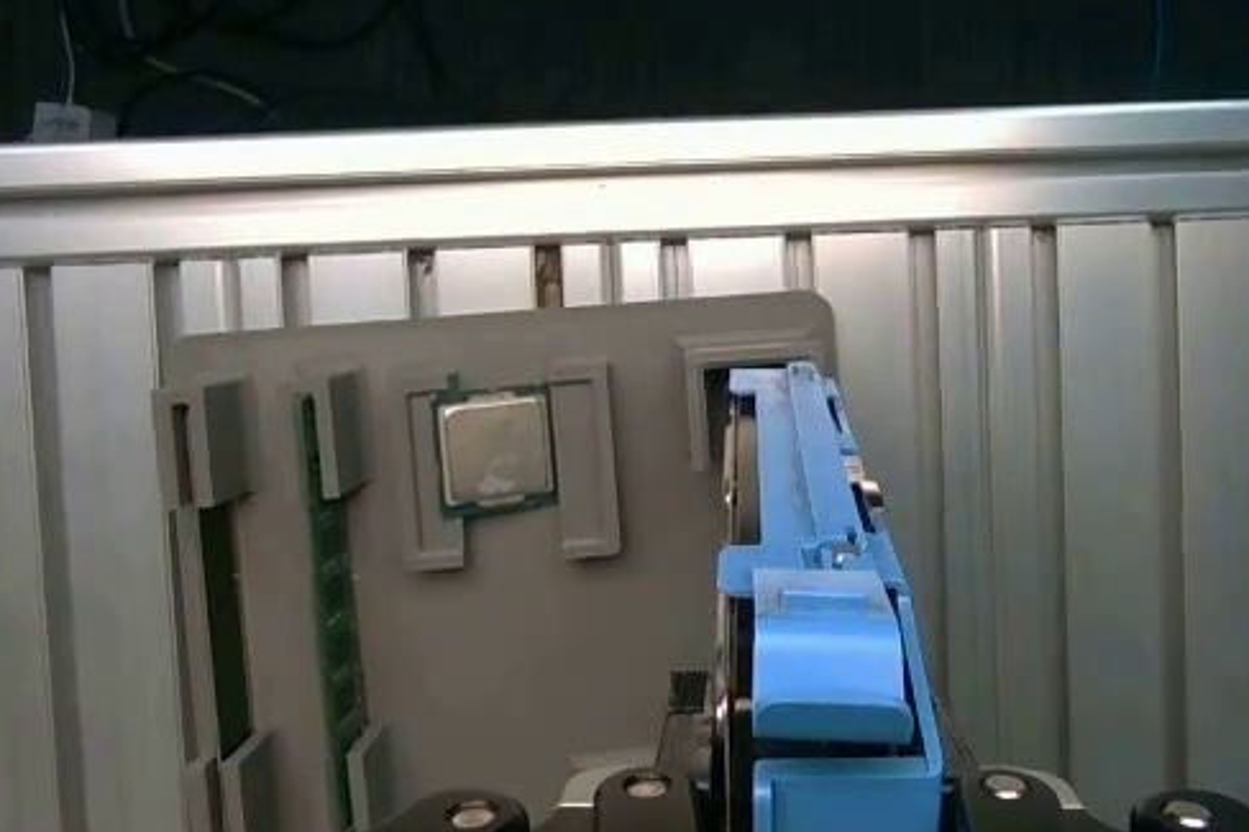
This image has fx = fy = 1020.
1. From the camera's viewpoint, on which side of the green memory stick at pixel [334, 577] is the disk at pixel [804, 485] not located: right or left?
left
2. In 'from the camera, the square silver processor chip at pixel [495, 454] is on the ___ of the disk at pixel [804, 485]', which option is incorrect, right or left?
right
3. Would the disk at pixel [804, 485] need a longer hook than the green memory stick at pixel [334, 577] to pull it in to the camera?
no
4. Cutting a taut straight cable from the camera to each object, which object, the disk at pixel [804, 485] or the square silver processor chip at pixel [495, 454], gets the shorter cable?
the disk
